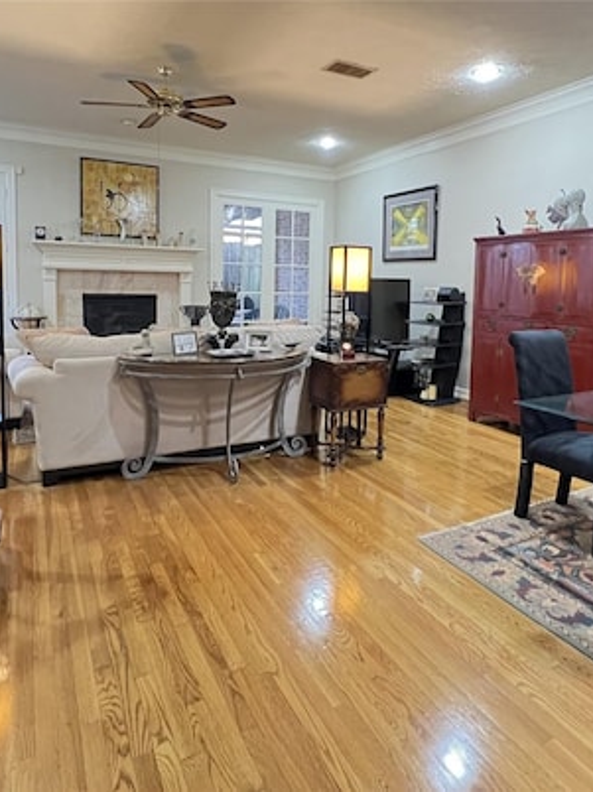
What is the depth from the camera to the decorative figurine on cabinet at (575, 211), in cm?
485.7
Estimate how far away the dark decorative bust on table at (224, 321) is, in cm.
382.8
